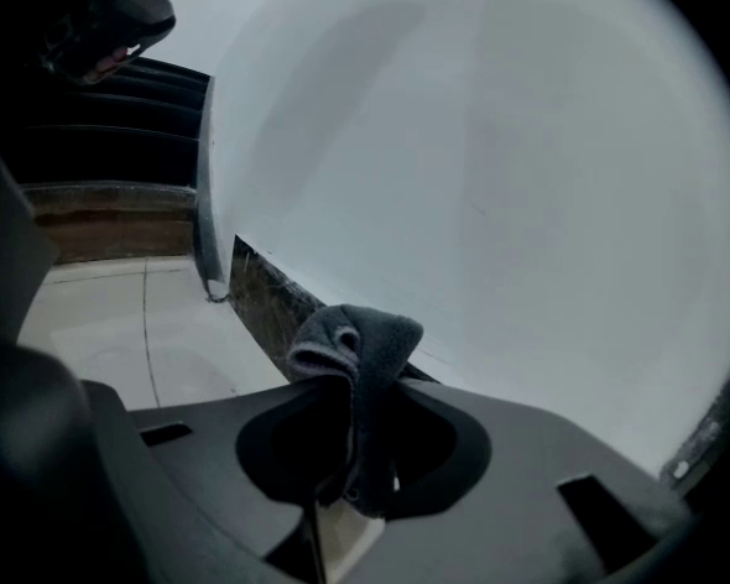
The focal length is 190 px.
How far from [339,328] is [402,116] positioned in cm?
16.6

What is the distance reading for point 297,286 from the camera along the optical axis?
17.6cm

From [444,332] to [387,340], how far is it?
48 millimetres

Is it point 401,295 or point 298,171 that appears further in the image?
point 298,171

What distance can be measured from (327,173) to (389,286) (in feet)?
0.40

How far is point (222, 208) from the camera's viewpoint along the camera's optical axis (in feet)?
0.97

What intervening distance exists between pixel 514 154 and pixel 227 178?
0.45 metres

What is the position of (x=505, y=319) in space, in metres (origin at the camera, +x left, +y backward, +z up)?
(-0.090, -0.102, -0.019)

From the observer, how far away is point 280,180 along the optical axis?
0.19 m

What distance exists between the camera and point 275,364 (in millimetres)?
215

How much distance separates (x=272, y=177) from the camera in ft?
0.65

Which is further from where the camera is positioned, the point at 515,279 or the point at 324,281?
the point at 324,281

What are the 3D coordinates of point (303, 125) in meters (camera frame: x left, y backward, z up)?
(0.073, -0.163, 0.194)

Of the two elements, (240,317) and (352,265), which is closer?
(352,265)

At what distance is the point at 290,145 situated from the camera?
0.582ft

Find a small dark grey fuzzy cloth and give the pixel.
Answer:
(358, 337)

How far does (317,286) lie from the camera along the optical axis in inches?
6.88

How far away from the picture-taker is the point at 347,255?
0.16 m
